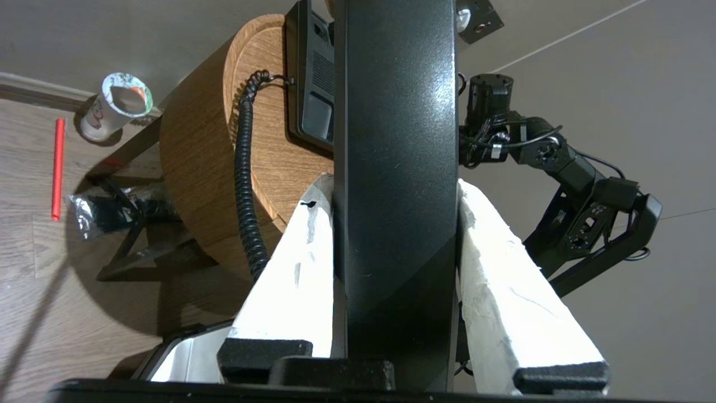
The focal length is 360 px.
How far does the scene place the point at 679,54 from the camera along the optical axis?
2.650ft

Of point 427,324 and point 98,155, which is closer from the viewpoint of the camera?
point 427,324

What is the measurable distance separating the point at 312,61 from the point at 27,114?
68.2 centimetres

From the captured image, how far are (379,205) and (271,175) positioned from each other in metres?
0.370

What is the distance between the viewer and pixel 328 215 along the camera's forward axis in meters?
0.091

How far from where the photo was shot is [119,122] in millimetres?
768

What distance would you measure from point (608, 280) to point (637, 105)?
41.5cm

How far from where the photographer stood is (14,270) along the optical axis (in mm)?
667

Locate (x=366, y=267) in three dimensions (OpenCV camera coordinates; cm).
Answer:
(0.1, 1.5, 9.0)

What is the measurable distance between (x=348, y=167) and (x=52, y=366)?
2.884 feet

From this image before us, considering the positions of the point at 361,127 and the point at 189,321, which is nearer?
the point at 361,127

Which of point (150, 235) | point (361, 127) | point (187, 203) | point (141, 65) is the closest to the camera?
point (361, 127)

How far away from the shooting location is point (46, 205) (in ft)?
2.396

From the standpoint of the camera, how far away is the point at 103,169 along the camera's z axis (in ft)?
2.547

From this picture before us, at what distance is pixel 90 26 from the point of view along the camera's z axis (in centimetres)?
61.2

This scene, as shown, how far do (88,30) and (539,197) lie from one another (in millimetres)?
1043

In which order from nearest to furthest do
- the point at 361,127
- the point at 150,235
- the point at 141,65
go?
the point at 361,127 → the point at 141,65 → the point at 150,235

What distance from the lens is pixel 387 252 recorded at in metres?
0.090

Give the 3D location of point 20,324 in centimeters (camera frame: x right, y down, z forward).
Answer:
(-62.5, 21.2, 65.2)

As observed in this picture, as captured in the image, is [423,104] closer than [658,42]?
Yes

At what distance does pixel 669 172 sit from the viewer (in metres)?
0.800

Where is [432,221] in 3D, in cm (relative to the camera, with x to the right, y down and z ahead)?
(1.7, 0.3, 9.1)

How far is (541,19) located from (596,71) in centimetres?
19.6
